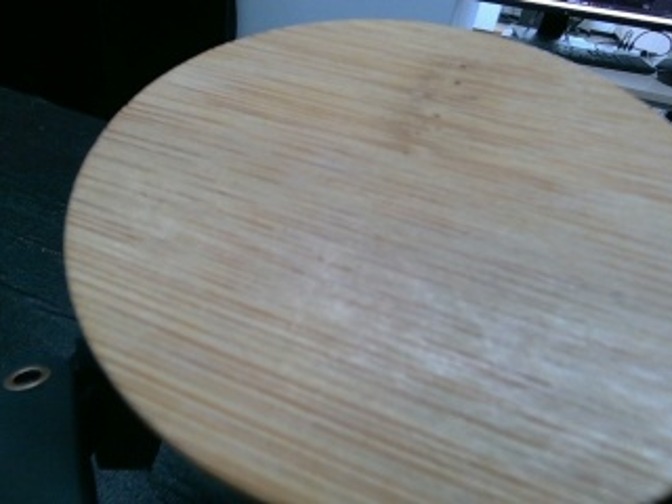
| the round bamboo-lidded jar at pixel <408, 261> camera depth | 2.6 inches |
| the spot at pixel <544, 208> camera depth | 2.8 inches |
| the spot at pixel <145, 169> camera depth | 3.0 inches |
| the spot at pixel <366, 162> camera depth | 3.1 inches |
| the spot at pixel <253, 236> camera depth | 2.7 inches |
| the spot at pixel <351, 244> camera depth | 2.7 inches |
